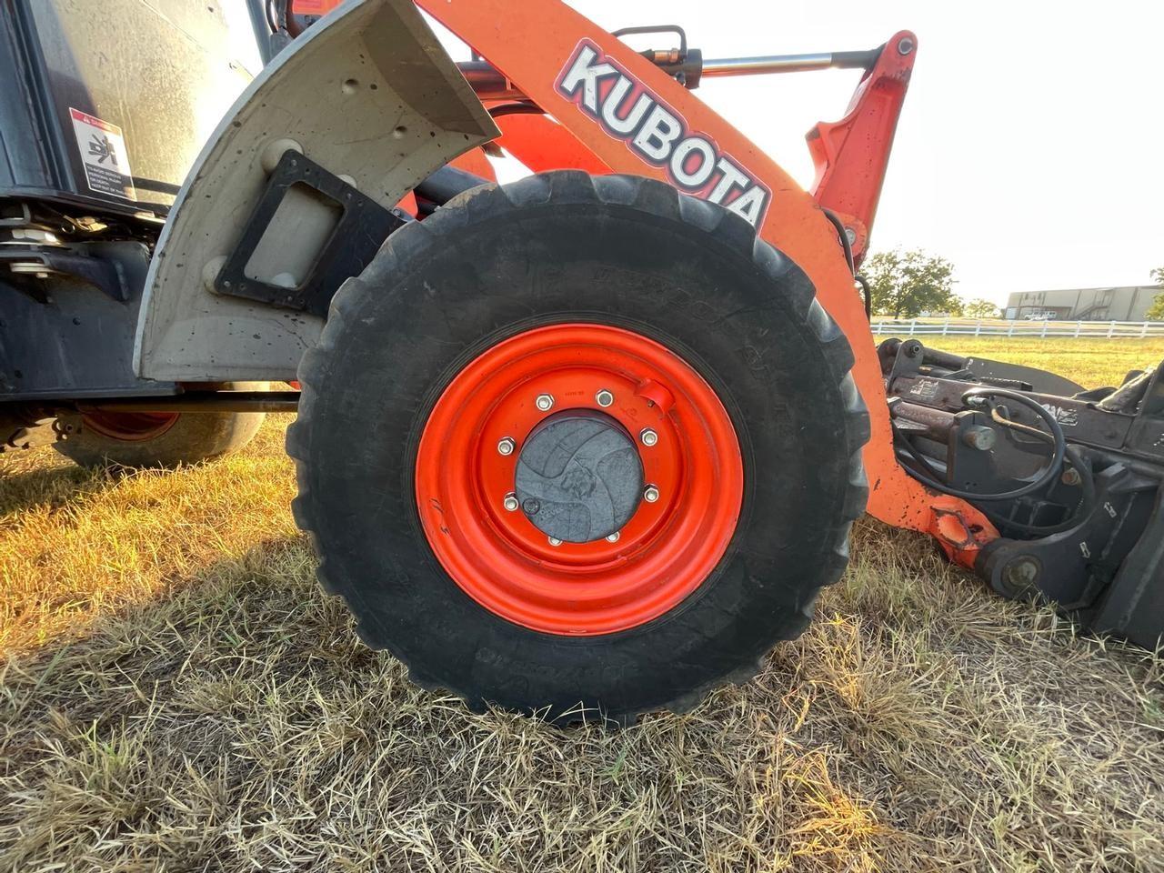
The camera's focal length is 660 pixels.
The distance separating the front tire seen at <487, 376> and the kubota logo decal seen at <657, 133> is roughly 54 cm.
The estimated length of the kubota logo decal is 44 cm.
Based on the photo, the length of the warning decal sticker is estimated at 19 cm.
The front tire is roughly 88 cm across.
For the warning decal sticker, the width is 9 cm.
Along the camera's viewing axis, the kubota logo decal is 118 cm out.
